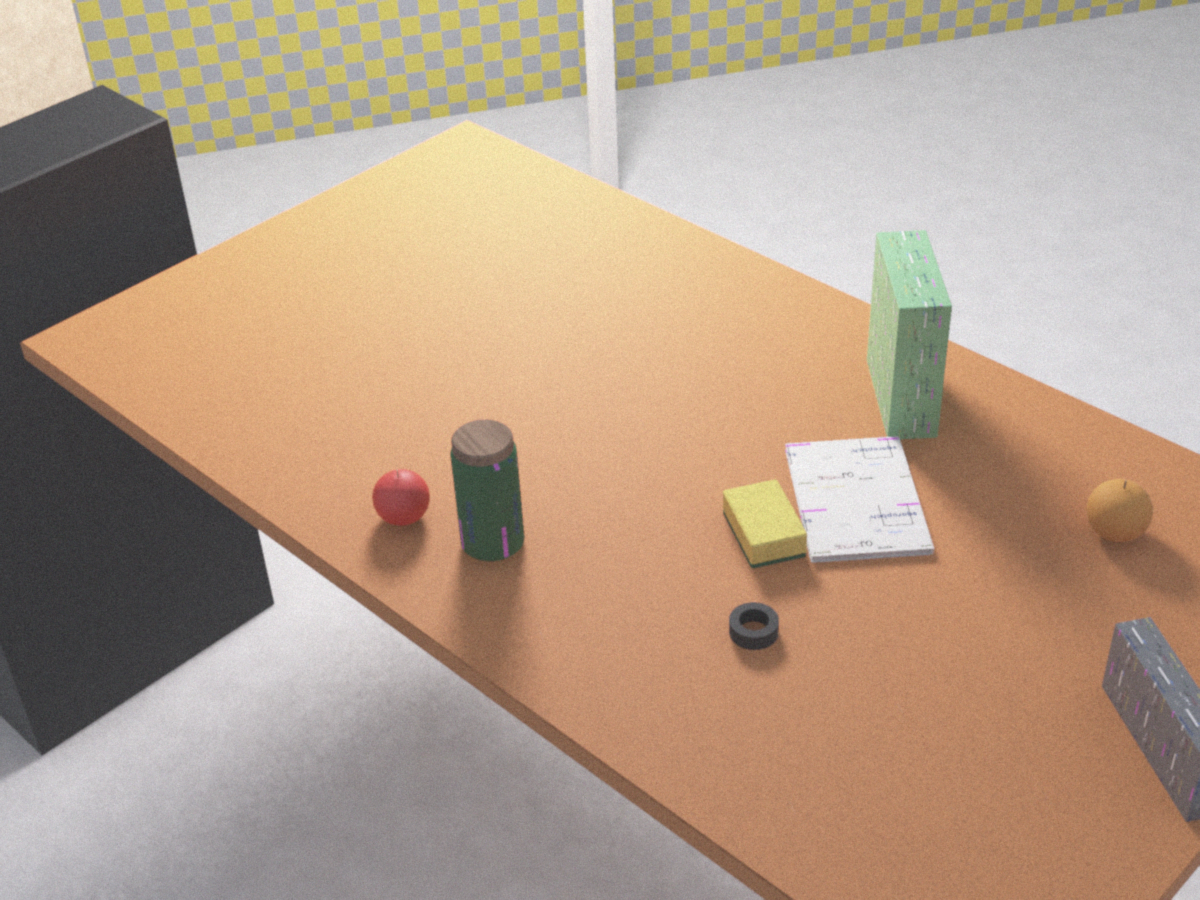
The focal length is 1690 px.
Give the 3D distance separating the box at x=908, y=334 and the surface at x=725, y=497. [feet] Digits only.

0.9

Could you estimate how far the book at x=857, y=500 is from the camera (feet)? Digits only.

6.3

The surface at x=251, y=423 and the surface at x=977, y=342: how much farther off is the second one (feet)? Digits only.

5.1

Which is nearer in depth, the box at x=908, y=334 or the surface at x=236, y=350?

box at x=908, y=334

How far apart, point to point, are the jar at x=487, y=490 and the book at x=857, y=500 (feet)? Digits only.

1.4

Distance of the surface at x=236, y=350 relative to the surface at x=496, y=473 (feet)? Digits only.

1.9

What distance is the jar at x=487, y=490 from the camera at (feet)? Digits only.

6.0

